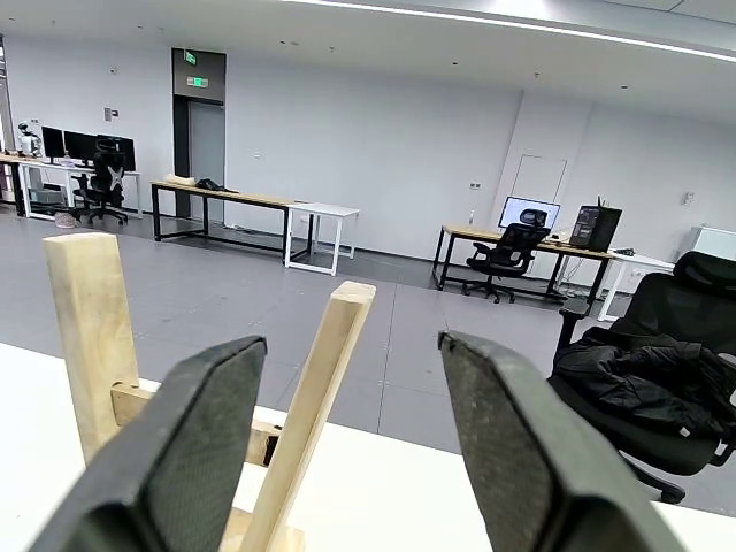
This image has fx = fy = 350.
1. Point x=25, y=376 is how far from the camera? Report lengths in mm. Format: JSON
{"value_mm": 421}
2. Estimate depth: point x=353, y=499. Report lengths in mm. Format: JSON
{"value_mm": 328}
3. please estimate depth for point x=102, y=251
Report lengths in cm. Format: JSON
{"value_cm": 18.1}
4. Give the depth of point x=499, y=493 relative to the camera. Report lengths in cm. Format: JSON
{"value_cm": 7.0}
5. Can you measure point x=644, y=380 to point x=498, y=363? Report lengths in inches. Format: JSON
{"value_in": 46.0}
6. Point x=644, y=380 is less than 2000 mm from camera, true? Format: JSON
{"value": true}
